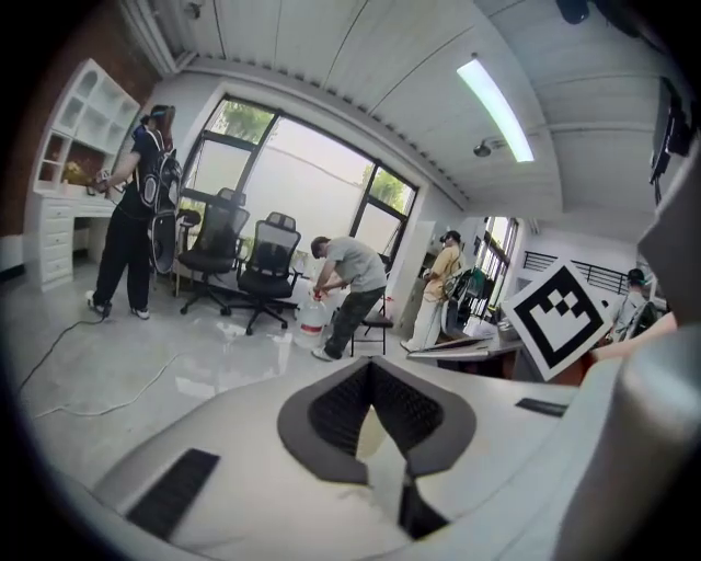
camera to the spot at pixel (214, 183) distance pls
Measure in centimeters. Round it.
About 147 centimeters from the camera.
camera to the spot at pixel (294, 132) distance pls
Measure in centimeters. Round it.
About 170 centimeters from the camera.
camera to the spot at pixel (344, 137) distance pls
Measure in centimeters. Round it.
About 191 centimeters from the camera.
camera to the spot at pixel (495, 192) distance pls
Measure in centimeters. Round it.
About 213 centimeters from the camera.
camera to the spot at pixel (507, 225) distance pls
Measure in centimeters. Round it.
About 399 centimeters from the camera.
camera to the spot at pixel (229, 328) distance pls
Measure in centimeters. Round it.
About 116 centimeters from the camera.
